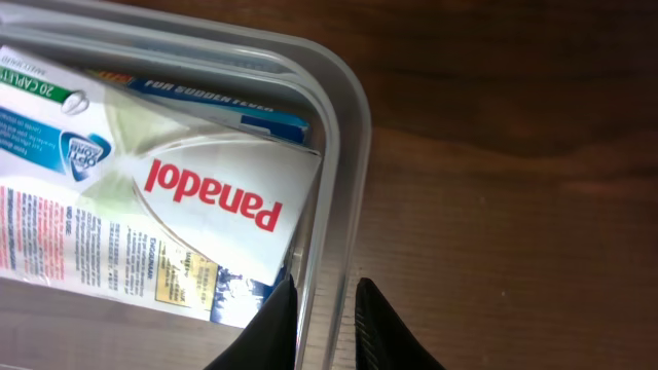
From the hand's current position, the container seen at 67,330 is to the left.
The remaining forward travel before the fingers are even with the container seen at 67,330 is 72 mm.
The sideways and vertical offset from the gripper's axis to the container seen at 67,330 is 156 mm to the left and 92 mm down.
